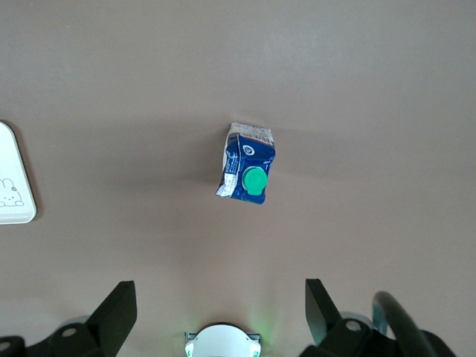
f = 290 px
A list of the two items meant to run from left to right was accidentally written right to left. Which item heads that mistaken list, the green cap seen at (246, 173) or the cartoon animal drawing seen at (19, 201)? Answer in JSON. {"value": "the green cap"}
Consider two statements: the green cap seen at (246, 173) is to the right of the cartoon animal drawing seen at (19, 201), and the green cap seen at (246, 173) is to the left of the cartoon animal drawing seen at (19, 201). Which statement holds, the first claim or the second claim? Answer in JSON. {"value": "the first claim"}
